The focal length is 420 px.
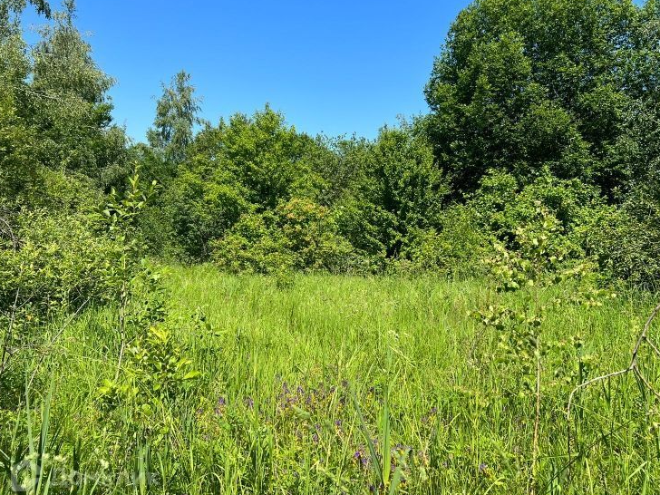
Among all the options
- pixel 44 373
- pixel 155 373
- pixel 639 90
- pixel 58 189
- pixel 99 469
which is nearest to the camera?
pixel 99 469

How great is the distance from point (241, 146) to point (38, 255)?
1677 cm

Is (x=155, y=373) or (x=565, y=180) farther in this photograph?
(x=565, y=180)

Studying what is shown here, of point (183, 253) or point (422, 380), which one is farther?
point (183, 253)

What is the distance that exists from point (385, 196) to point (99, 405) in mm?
14475

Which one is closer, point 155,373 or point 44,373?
point 155,373

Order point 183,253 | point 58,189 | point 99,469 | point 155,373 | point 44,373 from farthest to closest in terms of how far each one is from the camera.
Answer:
1. point 183,253
2. point 58,189
3. point 44,373
4. point 155,373
5. point 99,469

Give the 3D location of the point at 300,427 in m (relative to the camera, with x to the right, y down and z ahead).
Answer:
(-0.16, 0.95, 2.23)

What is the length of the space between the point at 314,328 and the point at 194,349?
1447 millimetres

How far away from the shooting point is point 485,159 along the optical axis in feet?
63.5

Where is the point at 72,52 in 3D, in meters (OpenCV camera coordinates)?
(-11.82, -8.97, 19.30)

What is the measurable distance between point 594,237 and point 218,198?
1743 cm

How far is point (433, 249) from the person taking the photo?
42.5 ft

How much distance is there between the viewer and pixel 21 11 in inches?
551

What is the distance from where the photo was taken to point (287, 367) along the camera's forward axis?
3.30 m

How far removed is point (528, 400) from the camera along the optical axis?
242 centimetres

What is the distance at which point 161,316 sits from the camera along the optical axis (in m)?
3.03

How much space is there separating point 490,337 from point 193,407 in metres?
2.36

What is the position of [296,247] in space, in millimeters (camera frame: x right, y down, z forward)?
(-1391, 15, 17689)

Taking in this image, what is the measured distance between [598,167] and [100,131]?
1033 inches

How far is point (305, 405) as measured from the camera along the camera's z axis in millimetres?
2549

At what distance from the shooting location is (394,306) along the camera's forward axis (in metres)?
5.61

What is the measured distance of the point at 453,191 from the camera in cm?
2047
